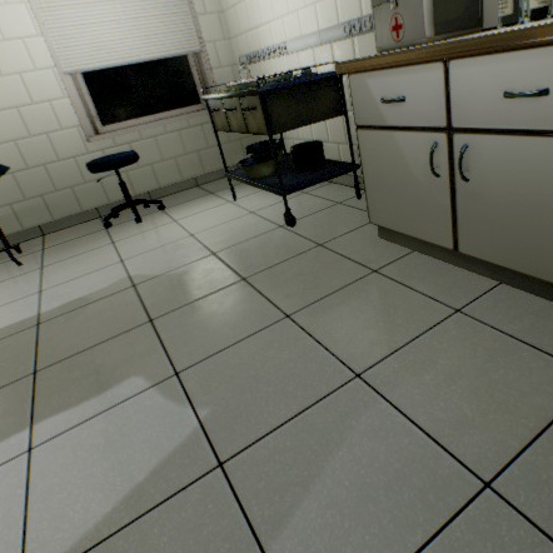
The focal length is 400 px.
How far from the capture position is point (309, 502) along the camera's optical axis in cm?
104

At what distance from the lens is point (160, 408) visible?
1.48 m

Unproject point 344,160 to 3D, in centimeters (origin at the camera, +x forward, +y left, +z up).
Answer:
(315, -56, 95)

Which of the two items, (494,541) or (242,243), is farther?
(242,243)

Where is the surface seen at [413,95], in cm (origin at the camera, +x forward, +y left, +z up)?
(154, -56, 74)

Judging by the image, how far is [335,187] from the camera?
3.29m

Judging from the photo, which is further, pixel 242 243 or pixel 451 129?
pixel 242 243

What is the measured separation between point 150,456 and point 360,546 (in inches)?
27.1

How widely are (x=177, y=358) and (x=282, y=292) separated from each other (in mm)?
566

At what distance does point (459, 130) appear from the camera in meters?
1.42

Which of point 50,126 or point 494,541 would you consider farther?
point 50,126

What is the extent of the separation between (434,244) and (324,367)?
82cm

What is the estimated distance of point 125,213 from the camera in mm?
4052

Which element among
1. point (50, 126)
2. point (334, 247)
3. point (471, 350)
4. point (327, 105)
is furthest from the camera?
point (50, 126)

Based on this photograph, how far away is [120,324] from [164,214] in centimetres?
182

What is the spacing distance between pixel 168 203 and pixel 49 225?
3.53ft

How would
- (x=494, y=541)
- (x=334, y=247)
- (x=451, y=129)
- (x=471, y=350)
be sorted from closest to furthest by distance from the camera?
(x=494, y=541)
(x=471, y=350)
(x=451, y=129)
(x=334, y=247)

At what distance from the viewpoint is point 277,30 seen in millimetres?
3235

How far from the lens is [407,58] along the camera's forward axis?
1.42 metres

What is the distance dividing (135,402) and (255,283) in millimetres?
817

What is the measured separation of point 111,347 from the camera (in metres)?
1.92

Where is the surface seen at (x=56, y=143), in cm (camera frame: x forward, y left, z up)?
(376, 196, 122)

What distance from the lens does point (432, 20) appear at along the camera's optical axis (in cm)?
146
